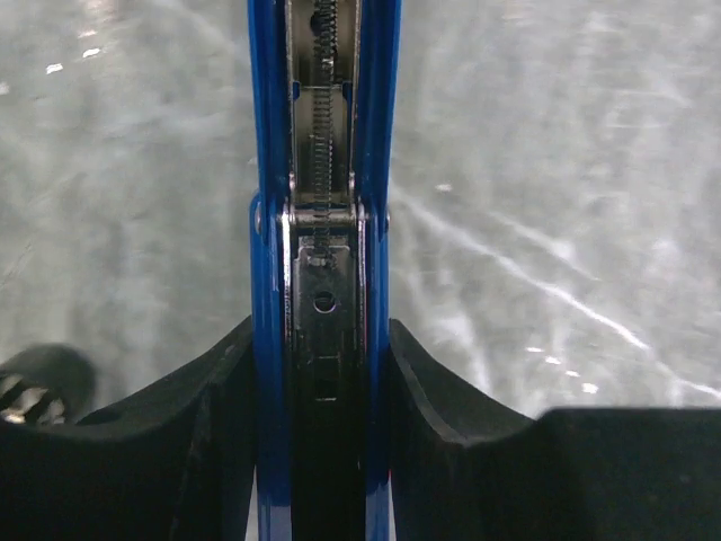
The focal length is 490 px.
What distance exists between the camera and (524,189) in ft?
0.515

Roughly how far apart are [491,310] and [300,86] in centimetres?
10.2

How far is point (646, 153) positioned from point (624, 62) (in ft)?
0.098

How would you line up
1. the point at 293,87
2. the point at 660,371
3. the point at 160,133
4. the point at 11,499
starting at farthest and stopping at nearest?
the point at 660,371, the point at 160,133, the point at 293,87, the point at 11,499

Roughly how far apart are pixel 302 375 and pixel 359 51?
71 mm

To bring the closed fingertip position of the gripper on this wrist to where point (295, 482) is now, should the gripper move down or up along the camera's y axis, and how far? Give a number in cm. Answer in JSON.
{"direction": "down", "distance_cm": 3.0}

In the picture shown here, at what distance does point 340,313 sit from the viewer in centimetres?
10.7

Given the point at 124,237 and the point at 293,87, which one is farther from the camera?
the point at 124,237

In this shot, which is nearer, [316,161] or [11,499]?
[11,499]

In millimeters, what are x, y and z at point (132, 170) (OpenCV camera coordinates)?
(-65, -28, 136)

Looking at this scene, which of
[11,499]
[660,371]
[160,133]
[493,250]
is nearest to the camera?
[11,499]

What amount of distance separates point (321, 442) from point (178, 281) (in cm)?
6.9

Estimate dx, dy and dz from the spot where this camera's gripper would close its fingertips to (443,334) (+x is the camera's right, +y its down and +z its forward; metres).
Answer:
(0.039, 0.003, 0.017)

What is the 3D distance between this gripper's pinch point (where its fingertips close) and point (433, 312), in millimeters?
38

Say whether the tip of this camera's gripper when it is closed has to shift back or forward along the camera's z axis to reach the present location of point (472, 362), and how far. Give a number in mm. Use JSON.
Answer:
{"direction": "forward", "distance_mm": 22}

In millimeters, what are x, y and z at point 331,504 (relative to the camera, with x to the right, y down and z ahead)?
(-7, 52, 109)

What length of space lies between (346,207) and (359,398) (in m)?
0.042

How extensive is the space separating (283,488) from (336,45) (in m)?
0.097

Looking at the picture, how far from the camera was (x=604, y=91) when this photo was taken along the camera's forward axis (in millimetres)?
152

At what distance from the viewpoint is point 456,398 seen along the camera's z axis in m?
0.085

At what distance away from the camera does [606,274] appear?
17.0cm

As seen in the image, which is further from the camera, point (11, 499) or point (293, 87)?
point (293, 87)

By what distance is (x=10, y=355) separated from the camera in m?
0.144

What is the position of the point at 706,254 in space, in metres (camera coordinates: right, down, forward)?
(0.122, -0.006, 0.175)

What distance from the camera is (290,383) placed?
4.33 inches

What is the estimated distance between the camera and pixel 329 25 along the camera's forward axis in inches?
3.87

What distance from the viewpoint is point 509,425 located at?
0.072 metres
